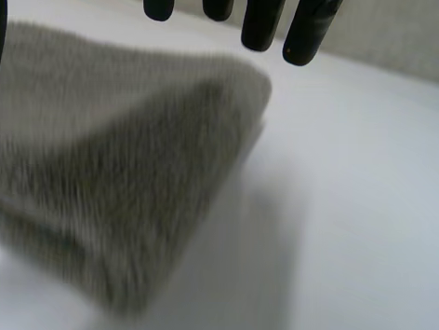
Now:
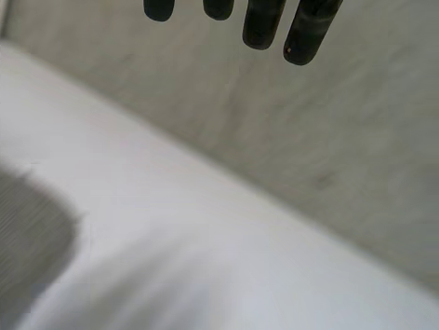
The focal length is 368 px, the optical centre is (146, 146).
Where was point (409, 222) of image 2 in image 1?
[433, 24]
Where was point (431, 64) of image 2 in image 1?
out of view
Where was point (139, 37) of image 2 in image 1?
out of view
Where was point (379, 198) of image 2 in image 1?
[398, 8]
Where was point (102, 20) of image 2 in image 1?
out of view
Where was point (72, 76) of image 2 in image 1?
out of view
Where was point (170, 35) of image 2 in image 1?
out of view
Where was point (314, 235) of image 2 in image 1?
[337, 62]
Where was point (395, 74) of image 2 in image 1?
out of view
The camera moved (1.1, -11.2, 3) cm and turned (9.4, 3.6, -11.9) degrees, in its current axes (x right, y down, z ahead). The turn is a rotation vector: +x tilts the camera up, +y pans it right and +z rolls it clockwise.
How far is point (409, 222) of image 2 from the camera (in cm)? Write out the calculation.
In image 1: (433, 24)
Lens distortion: small
Without the rotation = (433, 24) rotated by (-9.4, -3.6, 11.9) degrees = (402, 146)
Parallax in y = 146 - 222 = -76 px
Pixels from centre = 146 - 146 = 0 px
Depth = (focal length * move down - pixels from centre * move ahead) / parallax = (368 * (-11.2) - 0 * 3) / (-76) = (-4121.6 - 0) / (-76) = -4121.6 / (-76) = 54.2 cm
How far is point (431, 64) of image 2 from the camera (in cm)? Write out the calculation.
In image 1: out of view, so can't triangulate
Depth: about 49.7 cm
